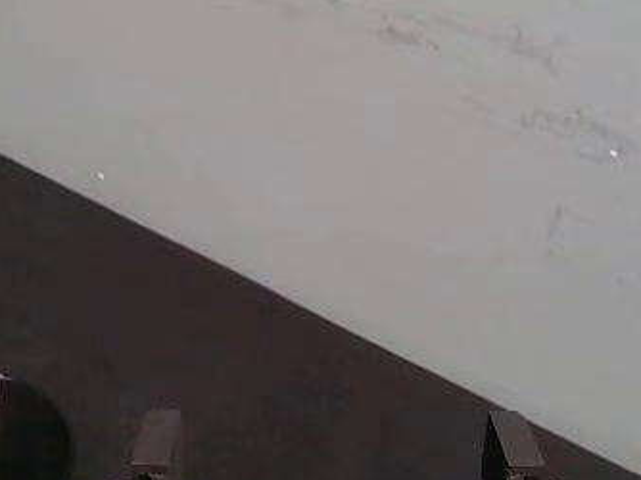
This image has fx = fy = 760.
Operator: Based on this photo, what's the distance between the surface at x=440, y=75 and the surface at x=365, y=267 (centimeters)? Answer in a sentence.
Robot: The straight-line distance between the surface at x=440, y=75 and the surface at x=365, y=267 is 11.7 cm.
Operator: What's the straight distance from the surface at x=116, y=323 over to the surface at x=332, y=306 (centimeters)? Answer in a sentence.
Robot: The direct distance between the surface at x=116, y=323 and the surface at x=332, y=306 works out to 12.8 cm.
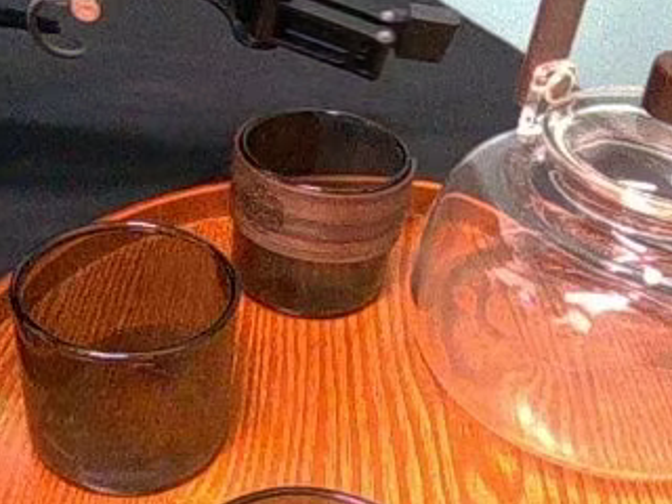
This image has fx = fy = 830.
Operator: Based on this photo, what's the distance between the surface at x=114, y=326 and the surface at x=641, y=274 (centimeters)? Answer in a sentence.
Robot: The straight-line distance between the surface at x=114, y=326 and the surface at x=641, y=274 is 17.1 cm.
Operator: What's the straight distance from the surface at x=171, y=408 over to the surface at x=660, y=137 (centimeters)? Answer in a sentence.
Robot: The direct distance between the surface at x=171, y=408 and the surface at x=660, y=137 works out to 17.4 cm.
